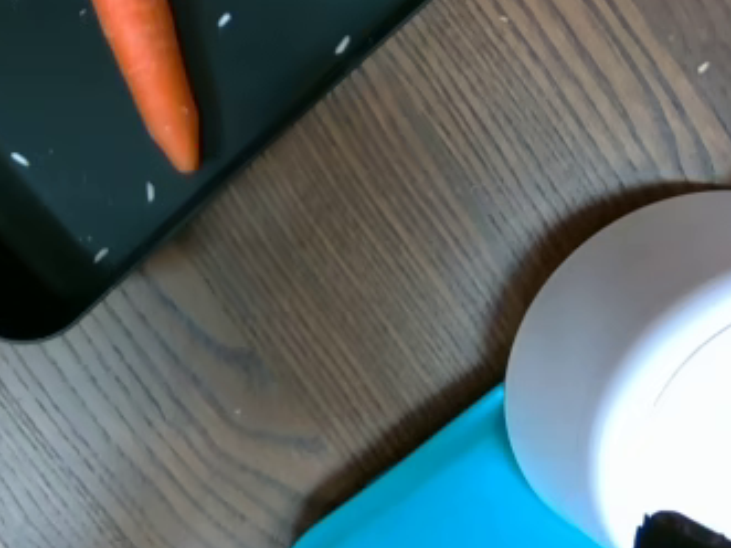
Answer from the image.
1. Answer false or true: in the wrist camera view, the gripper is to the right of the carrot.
true
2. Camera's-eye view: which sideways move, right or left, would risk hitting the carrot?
left
